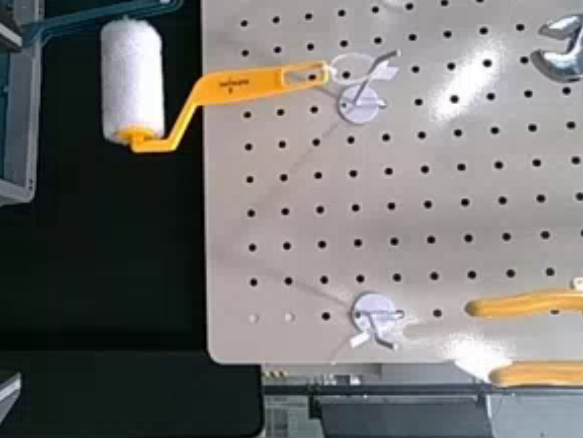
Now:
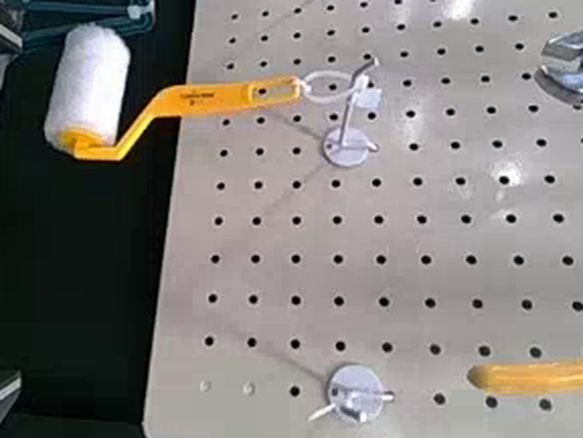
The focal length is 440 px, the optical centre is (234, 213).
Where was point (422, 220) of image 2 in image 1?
[425, 169]
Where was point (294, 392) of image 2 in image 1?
[326, 317]
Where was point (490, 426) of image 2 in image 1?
[474, 329]
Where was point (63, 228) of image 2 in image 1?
[105, 190]
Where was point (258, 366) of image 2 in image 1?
[295, 299]
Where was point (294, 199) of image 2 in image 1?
[315, 156]
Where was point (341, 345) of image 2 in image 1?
[360, 278]
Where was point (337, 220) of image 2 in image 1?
[353, 173]
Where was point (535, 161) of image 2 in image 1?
[522, 111]
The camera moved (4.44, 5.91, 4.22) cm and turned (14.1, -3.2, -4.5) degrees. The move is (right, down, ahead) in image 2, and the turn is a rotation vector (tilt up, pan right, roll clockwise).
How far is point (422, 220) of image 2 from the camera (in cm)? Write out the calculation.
In image 1: (425, 169)
Lens distortion: small
With the camera's turn undone = (425, 169) rotated by (-14.1, 3.2, 4.5) degrees = (456, 295)
Shift in y = 295 − 220 = 75 px
Pixels from centre = 295 − 213 = 82 px
Depth = (focal length × move down − pixels from centre × move ahead) / shift = (440 × 5.91 − 82 × 4.22) / 75 = (2600.4 − 346.04) / 75 = 2254.36 / 75 = 30.1 cm
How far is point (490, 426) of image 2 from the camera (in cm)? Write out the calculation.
In image 1: (474, 329)
Lens distortion: small
With the camera's turn undone = (474, 329) rotated by (-14.1, 3.2, 4.5) degrees = (521, 486)
Shift in y = 486 − 426 = 60 px
Pixels from centre = 486 − 213 = 273 px
Depth = (focal length × move down − pixels from centre × move ahead) / shift = (440 × 5.91 − 273 × 4.22) / 60 = (2600.4 − 1152.06) / 60 = 1448.34 / 60 = 24.1 cm
